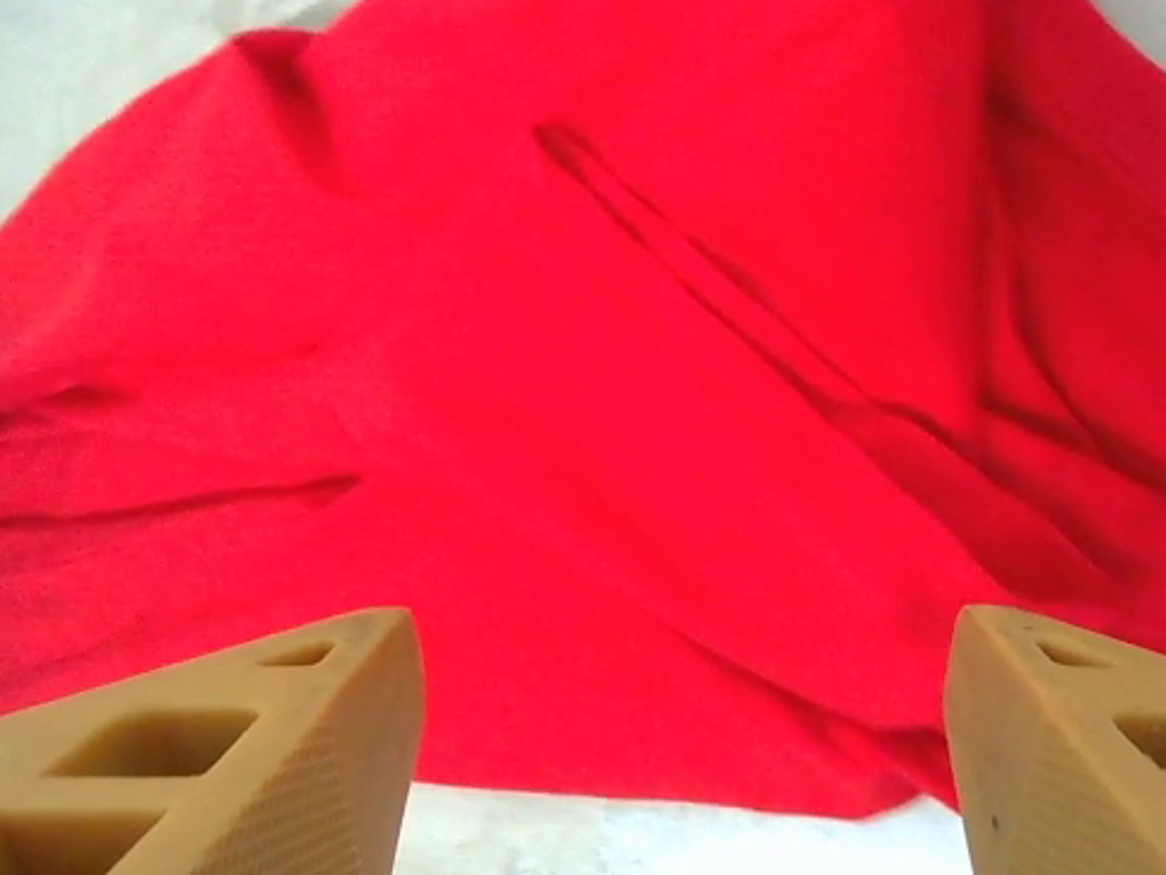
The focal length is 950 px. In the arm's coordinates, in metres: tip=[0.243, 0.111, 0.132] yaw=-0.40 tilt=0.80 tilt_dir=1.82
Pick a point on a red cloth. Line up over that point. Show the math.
Red cloth: at (723, 285)
Spot straight below the gripper: (984, 548)
Offset right in the image ≈ -0.058 m
Offset up in the image ≈ 0.057 m
Image right, in the arm's axes = (cos(yaw), sin(yaw)) = (cos(-0.40), sin(-0.40)) = (0.921, -0.389)
Image up, in the arm's axes = (-sin(yaw), cos(yaw)) = (0.389, 0.921)
Move = offset right × image right + offset up × image up = -0.058 × (0.921, -0.389) + 0.057 × (0.389, 0.921) = (-0.031, 0.075) m
New position = tip + move = (0.243, 0.111) + (-0.031, 0.075) = (0.212, 0.186) m
Distance to move = √((-0.031)² + 0.075²) = 0.081 m
Lined up before moving (within 0.02 m)? 0.081 ≥ 0.02, so no
